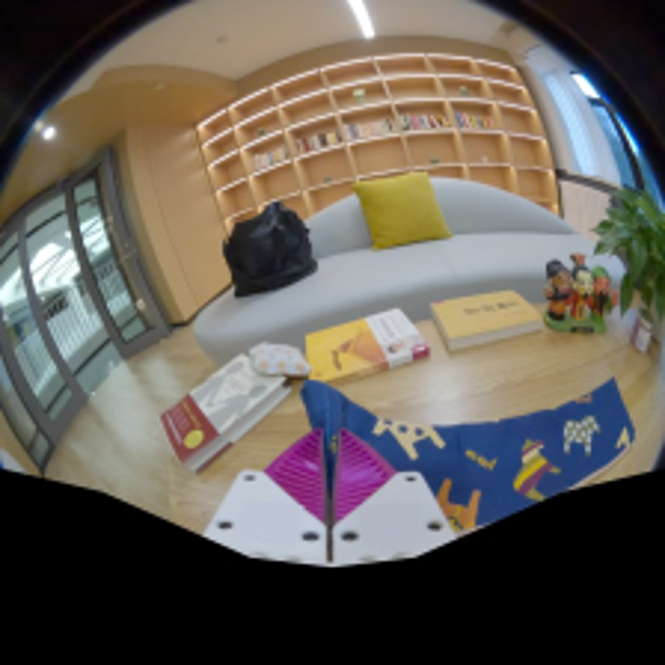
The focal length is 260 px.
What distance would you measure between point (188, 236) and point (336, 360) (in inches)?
97.30

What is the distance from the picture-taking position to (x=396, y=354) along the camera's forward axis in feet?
1.343

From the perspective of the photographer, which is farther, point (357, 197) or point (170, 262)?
point (170, 262)

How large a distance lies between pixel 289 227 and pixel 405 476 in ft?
3.453

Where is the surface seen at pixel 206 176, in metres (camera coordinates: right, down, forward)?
(-1.445, -1.769, 2.311)

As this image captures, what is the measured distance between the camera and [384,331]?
47.5 cm

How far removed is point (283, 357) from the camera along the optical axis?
16.64 inches

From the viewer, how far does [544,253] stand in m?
0.764

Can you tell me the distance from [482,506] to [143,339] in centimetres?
272.7

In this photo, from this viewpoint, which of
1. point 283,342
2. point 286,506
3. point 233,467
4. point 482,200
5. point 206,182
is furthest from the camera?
point 206,182

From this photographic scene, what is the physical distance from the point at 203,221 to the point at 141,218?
793 millimetres

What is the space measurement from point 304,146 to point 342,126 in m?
0.502

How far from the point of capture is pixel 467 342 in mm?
395

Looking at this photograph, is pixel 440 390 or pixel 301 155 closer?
pixel 440 390

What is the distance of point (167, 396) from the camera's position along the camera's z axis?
127.0 cm

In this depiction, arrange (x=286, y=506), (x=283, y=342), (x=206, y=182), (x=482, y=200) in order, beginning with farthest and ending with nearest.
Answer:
(x=206, y=182) > (x=482, y=200) > (x=283, y=342) > (x=286, y=506)

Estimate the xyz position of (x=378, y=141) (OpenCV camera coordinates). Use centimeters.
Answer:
(46.3, -192.8, 207.6)

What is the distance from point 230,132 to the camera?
2.038 metres

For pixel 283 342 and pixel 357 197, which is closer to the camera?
pixel 283 342

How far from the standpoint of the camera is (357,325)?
51.5 centimetres

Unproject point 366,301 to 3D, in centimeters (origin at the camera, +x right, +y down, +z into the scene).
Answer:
(10.8, -9.6, 82.0)

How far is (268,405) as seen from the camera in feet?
1.275

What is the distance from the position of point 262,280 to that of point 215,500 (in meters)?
0.862
